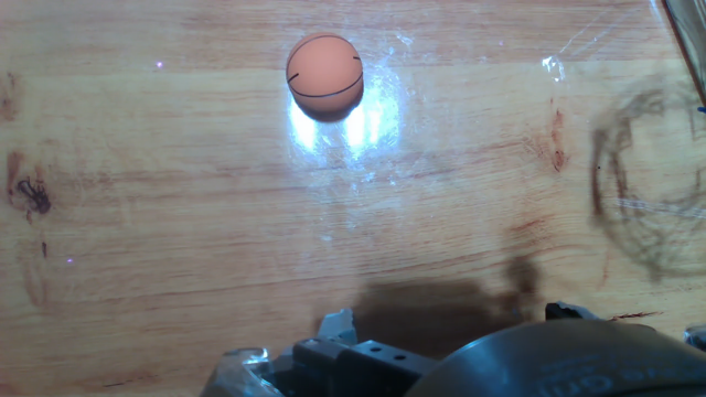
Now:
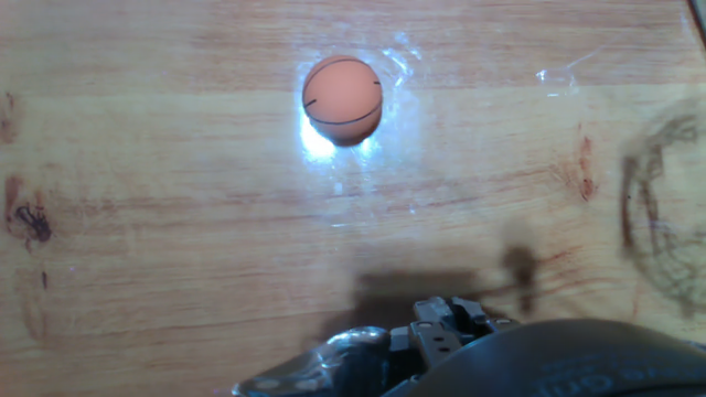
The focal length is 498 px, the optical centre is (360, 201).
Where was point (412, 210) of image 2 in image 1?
[392, 181]
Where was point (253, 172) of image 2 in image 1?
[241, 146]
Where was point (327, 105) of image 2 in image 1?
[308, 79]
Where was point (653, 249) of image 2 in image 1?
[622, 217]
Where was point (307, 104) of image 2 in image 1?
[290, 78]
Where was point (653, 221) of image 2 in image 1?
[622, 190]
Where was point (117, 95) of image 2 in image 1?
[112, 74]
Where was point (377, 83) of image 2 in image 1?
[357, 58]
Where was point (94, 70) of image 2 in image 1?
[90, 50]
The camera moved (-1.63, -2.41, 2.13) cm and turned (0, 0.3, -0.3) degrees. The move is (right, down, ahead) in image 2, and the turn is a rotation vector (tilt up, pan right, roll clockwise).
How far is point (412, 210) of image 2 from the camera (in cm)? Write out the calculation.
In image 1: (392, 181)
Lens distortion: small
Without the rotation = (392, 181) rotated by (0, -0.3, 0.3) degrees = (389, 181)
Parallax in y = 181 − 210 = -29 px
Pixels from centre = 181 − 201 = -20 px
Depth = (focal length × move down − pixels from centre × move ahead) / parallax = (498 × (-2.41) − (-20) × 2.13) / (-29) = (-1200.18 − (-42.6)) / (-29) = -1157.58 / (-29) = 39.9 cm
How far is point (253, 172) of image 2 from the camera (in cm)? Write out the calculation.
In image 1: (241, 146)
Lens distortion: small
Without the rotation = (241, 146) rotated by (0, -0.3, 0.3) degrees = (239, 145)
Parallax in y = 145 − 172 = -27 px
Pixels from centre = 145 − 201 = -56 px
Depth = (focal length × move down − pixels from centre × move ahead) / parallax = (498 × (-2.41) − (-56) × 2.13) / (-27) = (-1200.18 − (-119.28)) / (-27) = -1080.9 / (-27) = 40.0 cm
